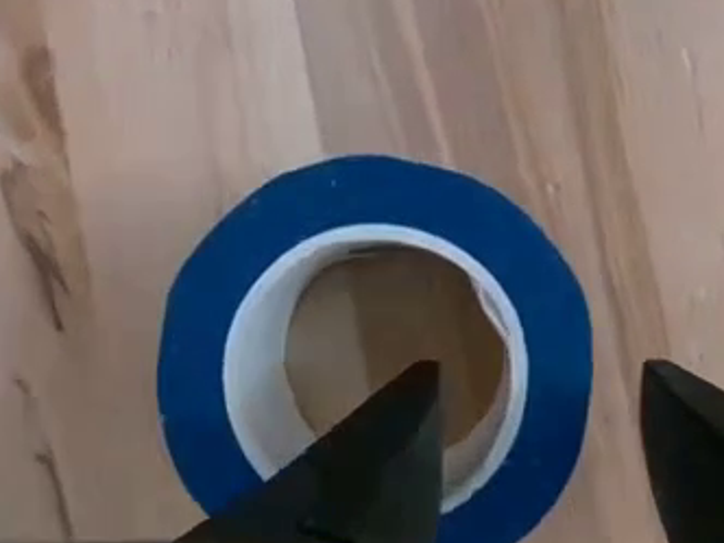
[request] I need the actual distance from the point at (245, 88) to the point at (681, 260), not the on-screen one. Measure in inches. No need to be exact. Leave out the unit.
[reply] 3
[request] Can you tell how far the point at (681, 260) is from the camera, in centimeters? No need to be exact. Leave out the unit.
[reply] 12
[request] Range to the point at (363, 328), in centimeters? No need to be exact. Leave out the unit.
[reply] 12
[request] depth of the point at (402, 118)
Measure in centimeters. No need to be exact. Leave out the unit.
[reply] 12
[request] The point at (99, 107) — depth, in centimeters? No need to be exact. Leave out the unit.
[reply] 13
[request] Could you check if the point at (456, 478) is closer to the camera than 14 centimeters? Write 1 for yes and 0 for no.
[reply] 1
